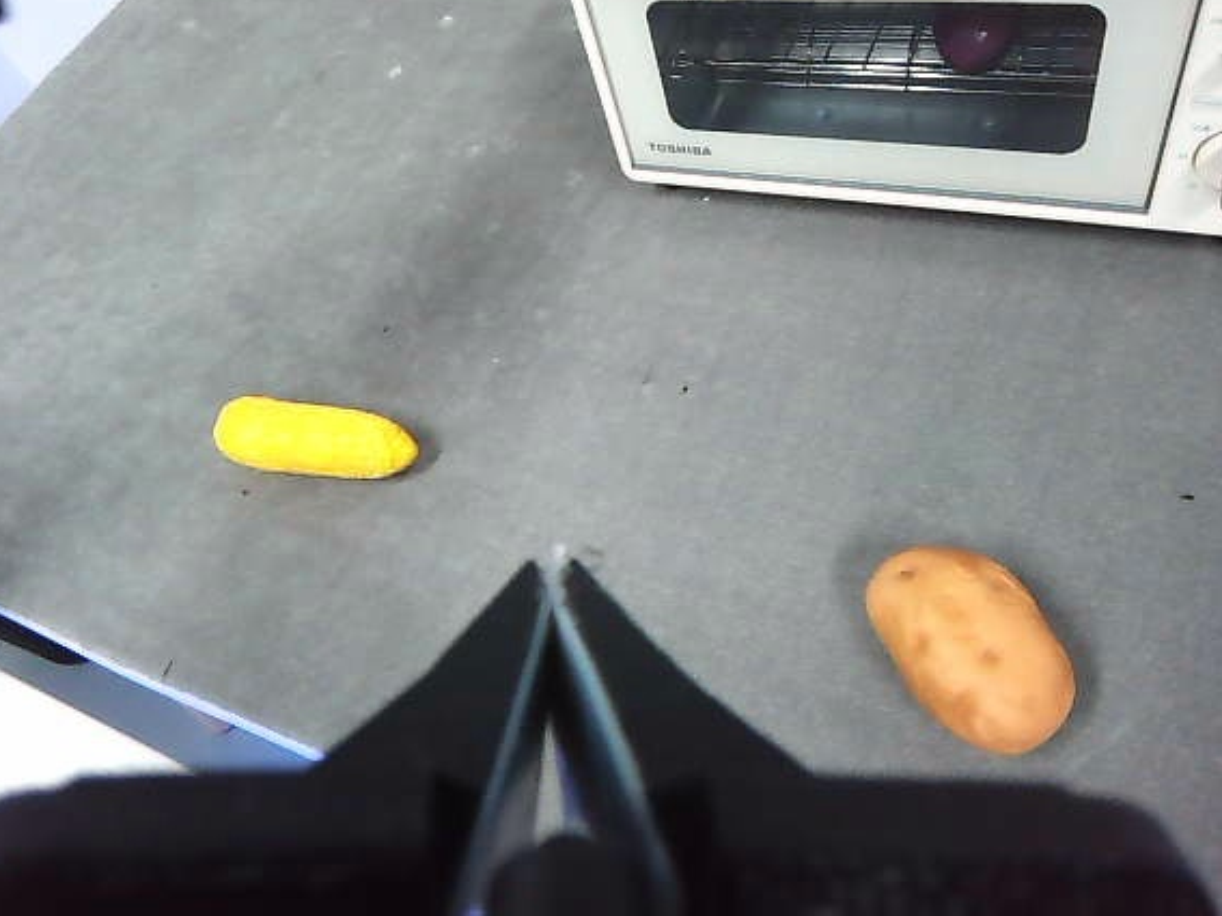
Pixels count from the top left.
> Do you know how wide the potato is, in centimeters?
6.1 centimetres
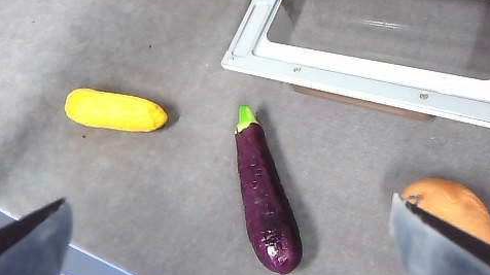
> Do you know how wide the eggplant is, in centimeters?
3.8 centimetres
